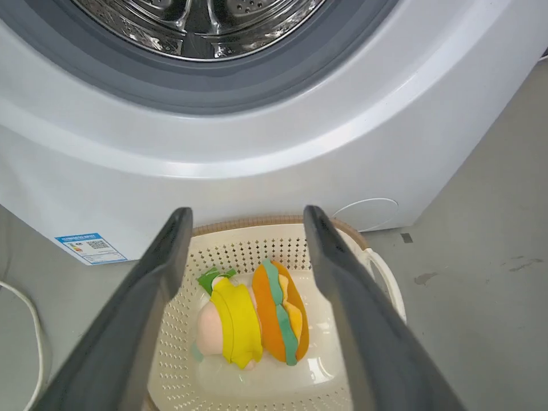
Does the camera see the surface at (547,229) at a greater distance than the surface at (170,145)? Yes.
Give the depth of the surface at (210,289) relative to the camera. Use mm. 463
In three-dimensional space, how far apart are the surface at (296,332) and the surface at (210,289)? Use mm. 163
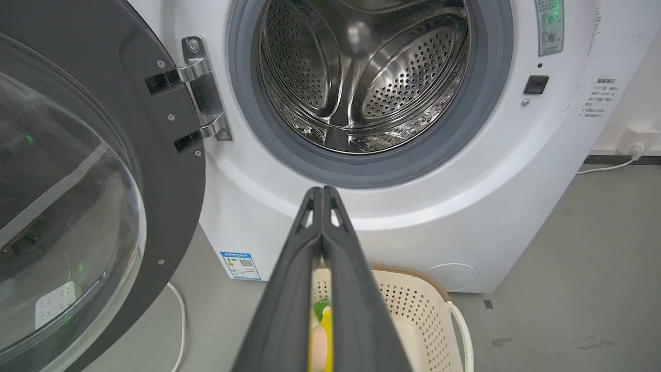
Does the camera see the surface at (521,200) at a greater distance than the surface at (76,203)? Yes.
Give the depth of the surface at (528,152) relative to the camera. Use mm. 330
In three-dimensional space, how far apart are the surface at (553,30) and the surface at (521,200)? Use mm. 233
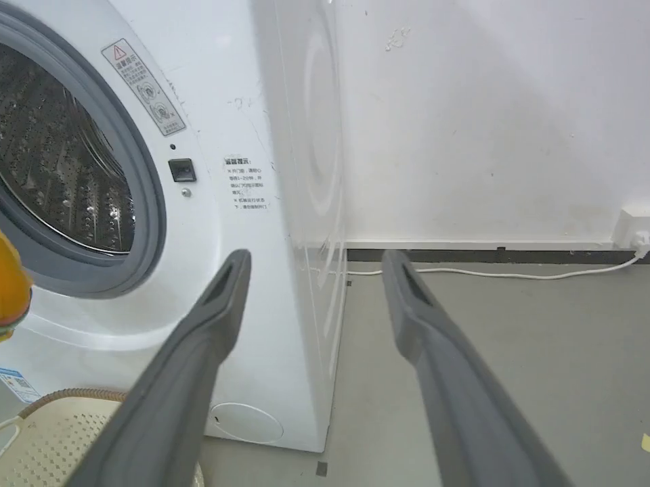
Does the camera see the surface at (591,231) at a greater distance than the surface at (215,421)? Yes.
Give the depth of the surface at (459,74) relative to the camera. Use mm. 673
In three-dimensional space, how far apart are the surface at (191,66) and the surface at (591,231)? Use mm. 932
